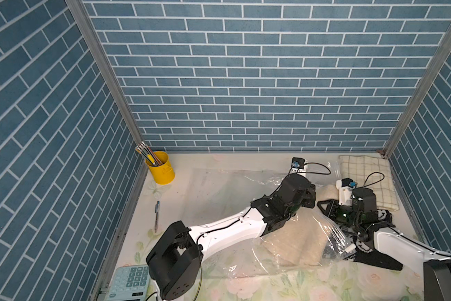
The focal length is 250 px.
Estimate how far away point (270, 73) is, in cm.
95.2
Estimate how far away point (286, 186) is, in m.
0.613
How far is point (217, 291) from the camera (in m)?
0.832
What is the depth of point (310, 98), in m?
1.039
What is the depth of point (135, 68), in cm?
94.5
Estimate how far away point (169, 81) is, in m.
0.980
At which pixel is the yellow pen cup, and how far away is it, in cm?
(163, 173), 105.4 cm
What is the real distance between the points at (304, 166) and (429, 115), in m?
0.626
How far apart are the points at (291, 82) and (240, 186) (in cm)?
46.7
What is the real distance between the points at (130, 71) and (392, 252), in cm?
103.8
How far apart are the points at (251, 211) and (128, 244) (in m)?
0.597
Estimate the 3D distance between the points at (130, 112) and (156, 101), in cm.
12.9
